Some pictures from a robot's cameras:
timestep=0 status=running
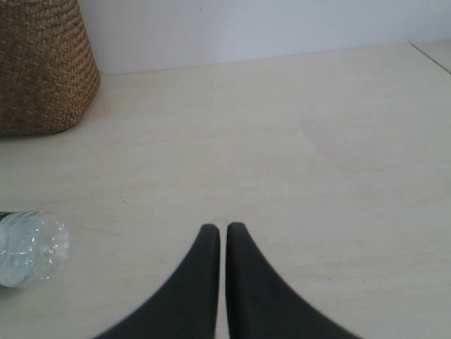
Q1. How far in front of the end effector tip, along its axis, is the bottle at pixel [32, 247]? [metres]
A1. Still 0.145 metres.

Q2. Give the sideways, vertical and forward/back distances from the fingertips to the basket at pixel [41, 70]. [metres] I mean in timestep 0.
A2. I'd say 0.231 metres left, 0.016 metres up and 0.362 metres forward.

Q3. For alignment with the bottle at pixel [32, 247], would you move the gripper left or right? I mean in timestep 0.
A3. Left, no doubt.

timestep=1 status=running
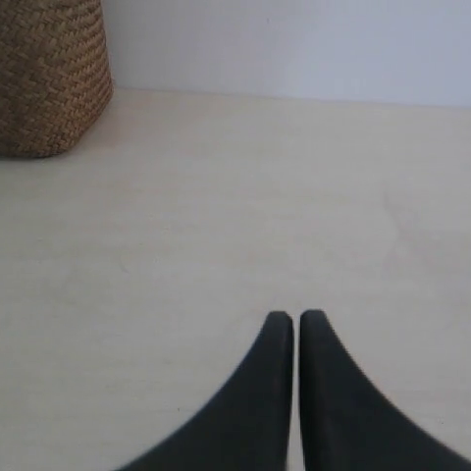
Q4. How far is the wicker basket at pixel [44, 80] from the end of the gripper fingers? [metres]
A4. My estimate: 0.435 metres.

